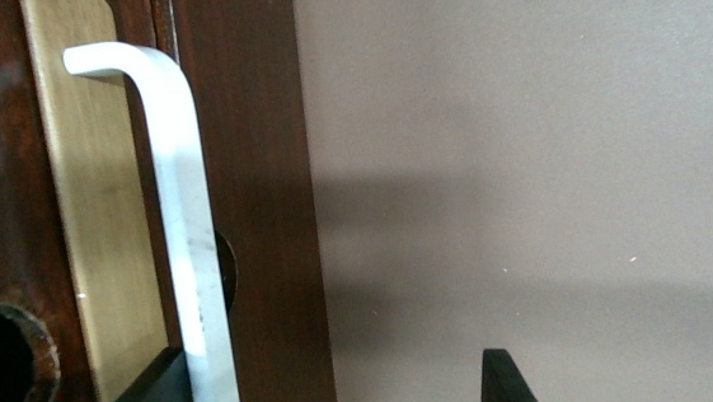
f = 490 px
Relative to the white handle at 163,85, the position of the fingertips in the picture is lower.
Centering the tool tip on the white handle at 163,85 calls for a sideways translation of 45mm to the left.
